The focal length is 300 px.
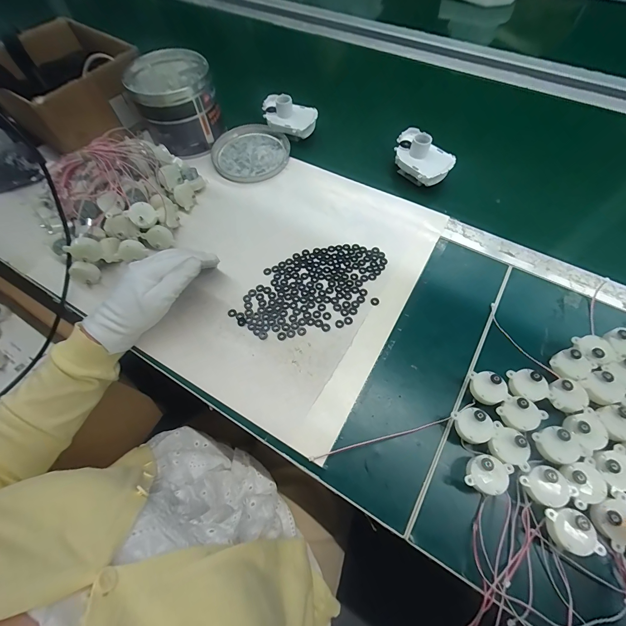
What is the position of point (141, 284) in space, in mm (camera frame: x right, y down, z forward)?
(-188, -31, 333)

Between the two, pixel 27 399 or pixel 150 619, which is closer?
pixel 150 619

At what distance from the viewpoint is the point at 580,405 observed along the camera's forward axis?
29.7 centimetres

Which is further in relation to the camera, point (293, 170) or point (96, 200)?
point (293, 170)

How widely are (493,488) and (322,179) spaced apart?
1.438ft

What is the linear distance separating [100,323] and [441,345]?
38.6 cm

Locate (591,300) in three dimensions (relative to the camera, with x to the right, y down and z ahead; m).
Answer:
(0.343, -0.015, 0.375)

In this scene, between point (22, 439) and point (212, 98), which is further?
point (212, 98)

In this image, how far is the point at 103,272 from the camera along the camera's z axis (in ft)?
1.350

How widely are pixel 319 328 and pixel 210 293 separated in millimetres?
151

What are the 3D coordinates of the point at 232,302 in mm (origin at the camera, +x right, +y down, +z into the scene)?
(-104, -14, 390)

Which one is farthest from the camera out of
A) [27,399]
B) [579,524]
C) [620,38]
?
[620,38]

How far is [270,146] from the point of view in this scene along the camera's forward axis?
52.6 centimetres

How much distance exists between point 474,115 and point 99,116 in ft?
2.323

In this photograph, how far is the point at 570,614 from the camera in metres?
0.241

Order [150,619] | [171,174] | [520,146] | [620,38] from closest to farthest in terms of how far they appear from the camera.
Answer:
1. [150,619]
2. [171,174]
3. [520,146]
4. [620,38]

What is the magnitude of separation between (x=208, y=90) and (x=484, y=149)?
0.586m

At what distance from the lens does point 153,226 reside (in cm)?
40.8

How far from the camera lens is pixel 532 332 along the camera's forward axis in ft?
1.181

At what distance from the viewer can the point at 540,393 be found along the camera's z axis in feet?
0.998

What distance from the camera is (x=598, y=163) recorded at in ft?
2.130

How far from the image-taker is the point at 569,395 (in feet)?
0.989

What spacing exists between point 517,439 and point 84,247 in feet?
1.698
